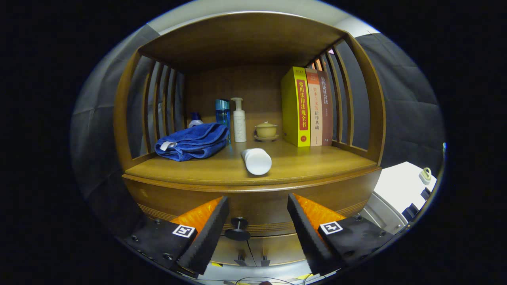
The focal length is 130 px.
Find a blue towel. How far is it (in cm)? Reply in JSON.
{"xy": [198, 141], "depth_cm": 27.7}
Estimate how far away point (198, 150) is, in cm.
26.0
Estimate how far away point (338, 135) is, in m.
0.306
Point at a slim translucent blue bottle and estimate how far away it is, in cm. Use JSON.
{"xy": [222, 113], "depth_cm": 44.0}
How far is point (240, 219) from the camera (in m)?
0.166
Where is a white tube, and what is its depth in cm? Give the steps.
Position in the image: (256, 156)
Endpoints: (245, 165), (269, 156)
Apparent span = √((269 − 245)² + (165 − 156)²) = 26 px
True span ≈ 3.6 cm
Depth = focal length × true span / apparent span = 130 × 3.6 / 26 = 18.0 cm
